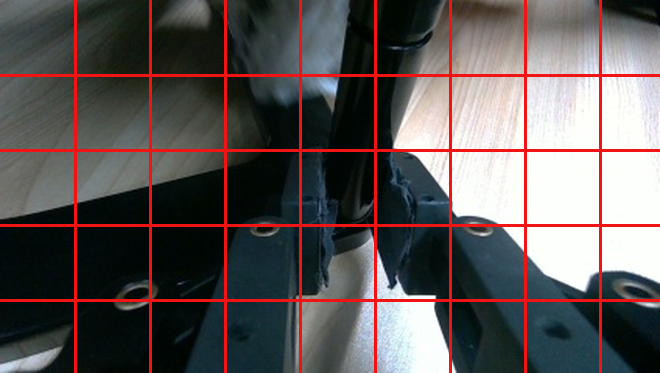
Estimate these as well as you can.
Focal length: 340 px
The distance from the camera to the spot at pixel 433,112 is 0.16 metres.
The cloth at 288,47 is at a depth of 0.13 metres.
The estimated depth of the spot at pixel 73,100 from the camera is 0.15 metres.
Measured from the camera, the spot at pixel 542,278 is 0.06 metres away.
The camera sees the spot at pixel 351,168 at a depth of 0.09 metres.
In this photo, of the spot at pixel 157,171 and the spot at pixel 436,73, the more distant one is the spot at pixel 436,73.
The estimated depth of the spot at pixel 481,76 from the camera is 0.18 metres.
